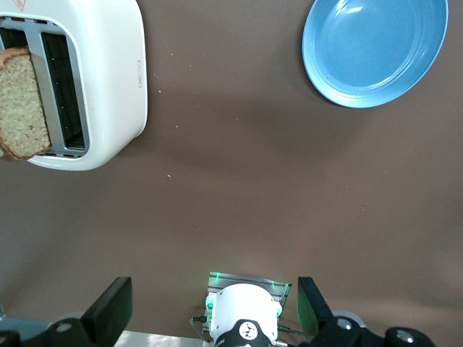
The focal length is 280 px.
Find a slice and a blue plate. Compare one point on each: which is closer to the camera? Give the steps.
Slice: at (24, 139), depth ~ 30.0 cm
Blue plate: at (369, 50), depth ~ 42.1 cm
Comparison: 30.0 < 42.1
Answer: slice
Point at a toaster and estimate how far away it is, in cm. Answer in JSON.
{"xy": [85, 43], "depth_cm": 28.6}
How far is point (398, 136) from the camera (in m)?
0.488
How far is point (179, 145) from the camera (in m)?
0.510
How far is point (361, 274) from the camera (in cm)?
64.2
